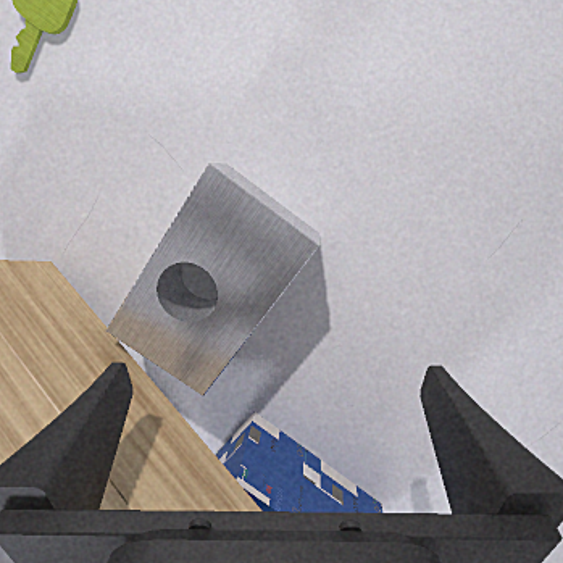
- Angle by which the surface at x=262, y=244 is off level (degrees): 0
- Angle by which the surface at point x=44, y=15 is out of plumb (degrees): 90
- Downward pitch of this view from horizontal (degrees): 74
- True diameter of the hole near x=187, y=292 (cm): 2.7
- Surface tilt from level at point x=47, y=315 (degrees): 90
